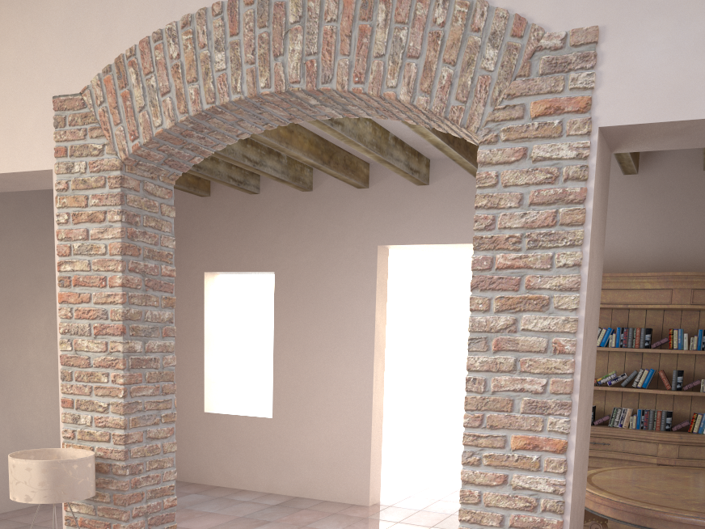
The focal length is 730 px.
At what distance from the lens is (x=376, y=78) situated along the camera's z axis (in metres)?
3.21

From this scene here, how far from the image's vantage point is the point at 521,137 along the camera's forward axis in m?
2.92

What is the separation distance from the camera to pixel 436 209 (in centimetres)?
618

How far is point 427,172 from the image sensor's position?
6185mm

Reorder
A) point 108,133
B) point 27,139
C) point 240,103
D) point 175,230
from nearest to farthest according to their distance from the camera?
point 240,103 < point 108,133 < point 27,139 < point 175,230

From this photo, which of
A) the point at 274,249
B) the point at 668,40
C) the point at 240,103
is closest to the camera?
the point at 668,40

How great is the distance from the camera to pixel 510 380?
2818 mm

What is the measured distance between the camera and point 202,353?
23.2 feet

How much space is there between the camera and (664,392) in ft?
16.2

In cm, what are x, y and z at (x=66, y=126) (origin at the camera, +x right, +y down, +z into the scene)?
(-140, -64, 396)

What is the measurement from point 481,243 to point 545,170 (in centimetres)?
35

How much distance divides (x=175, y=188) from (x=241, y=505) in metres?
2.84

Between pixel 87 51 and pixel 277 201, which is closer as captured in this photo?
pixel 87 51

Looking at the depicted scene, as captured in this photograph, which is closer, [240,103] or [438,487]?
[240,103]

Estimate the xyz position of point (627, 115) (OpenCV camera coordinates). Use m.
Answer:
(0.98, -0.52, 2.77)

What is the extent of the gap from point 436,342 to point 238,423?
3164 mm

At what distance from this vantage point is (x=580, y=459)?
2833mm

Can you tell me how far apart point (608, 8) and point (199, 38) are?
1.76 m

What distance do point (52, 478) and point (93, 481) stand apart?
22 cm

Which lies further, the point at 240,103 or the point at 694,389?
the point at 694,389

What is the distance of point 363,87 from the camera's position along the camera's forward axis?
10.6 feet

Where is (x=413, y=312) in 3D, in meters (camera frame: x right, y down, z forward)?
(0.76, 0.59, 9.30)

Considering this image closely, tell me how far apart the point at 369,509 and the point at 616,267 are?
2783mm
